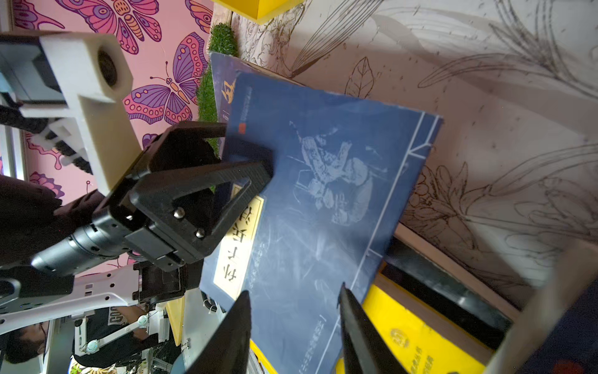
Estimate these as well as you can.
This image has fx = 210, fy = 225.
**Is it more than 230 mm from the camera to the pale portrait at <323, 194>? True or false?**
False

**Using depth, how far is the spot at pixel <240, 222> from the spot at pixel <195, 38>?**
About 659 mm

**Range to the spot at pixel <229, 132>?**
About 165 mm

